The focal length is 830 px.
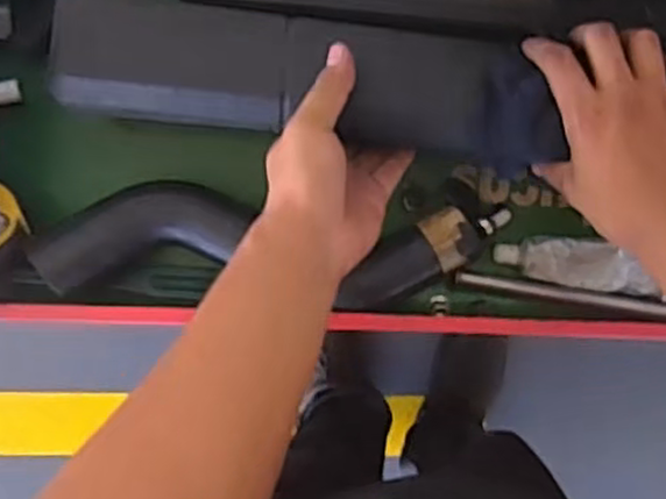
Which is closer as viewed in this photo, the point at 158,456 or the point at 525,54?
the point at 158,456

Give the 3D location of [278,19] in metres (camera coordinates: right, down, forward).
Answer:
(-0.034, -0.150, 0.552)

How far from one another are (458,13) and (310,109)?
12.3cm

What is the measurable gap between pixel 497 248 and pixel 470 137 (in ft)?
0.371

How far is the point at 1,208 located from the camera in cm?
59.1

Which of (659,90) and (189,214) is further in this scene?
(189,214)

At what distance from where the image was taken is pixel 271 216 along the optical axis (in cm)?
48.2

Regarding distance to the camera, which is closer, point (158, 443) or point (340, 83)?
point (158, 443)

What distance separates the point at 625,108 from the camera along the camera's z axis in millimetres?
483

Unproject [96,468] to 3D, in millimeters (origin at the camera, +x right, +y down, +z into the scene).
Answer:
(-99, 93, 363)

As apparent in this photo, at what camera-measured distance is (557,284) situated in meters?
0.622

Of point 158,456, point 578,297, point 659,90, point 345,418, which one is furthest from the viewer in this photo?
point 345,418

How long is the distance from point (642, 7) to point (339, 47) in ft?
0.661

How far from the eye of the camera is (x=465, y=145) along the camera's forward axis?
550mm

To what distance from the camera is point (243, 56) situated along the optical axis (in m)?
0.555

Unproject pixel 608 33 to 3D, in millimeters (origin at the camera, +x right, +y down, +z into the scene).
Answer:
(172, -135, 502)

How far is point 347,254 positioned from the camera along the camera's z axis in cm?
49.8

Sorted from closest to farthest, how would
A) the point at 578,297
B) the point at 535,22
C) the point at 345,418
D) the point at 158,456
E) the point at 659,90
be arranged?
the point at 158,456
the point at 659,90
the point at 535,22
the point at 578,297
the point at 345,418

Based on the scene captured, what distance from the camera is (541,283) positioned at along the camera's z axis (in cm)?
62.1

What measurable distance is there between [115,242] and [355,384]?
0.715 meters

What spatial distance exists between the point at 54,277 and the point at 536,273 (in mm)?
340

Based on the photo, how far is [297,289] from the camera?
18.14 inches

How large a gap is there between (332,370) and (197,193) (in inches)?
26.70
